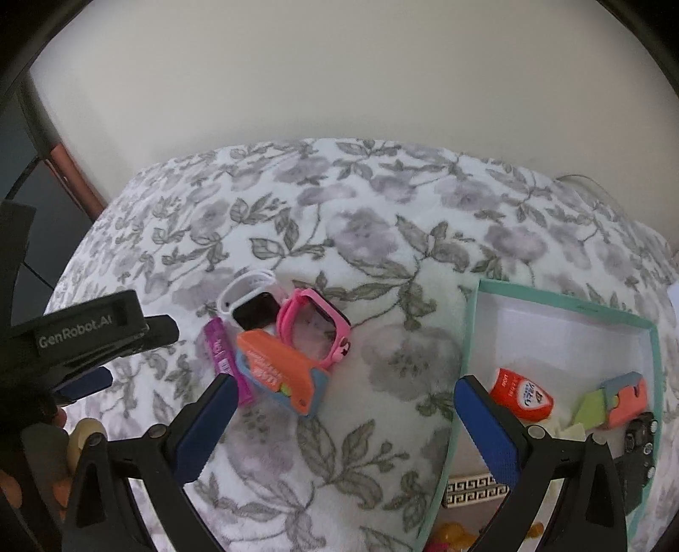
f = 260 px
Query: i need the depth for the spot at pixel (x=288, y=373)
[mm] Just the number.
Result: 155
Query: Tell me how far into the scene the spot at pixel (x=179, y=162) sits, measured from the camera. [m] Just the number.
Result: 0.444
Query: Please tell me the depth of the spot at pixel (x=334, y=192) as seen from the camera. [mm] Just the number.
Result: 281
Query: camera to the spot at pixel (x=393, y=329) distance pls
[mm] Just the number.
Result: 195
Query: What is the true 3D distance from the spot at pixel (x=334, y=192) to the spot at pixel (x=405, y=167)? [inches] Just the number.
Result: 3.8
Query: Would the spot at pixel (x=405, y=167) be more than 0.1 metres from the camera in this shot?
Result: Yes
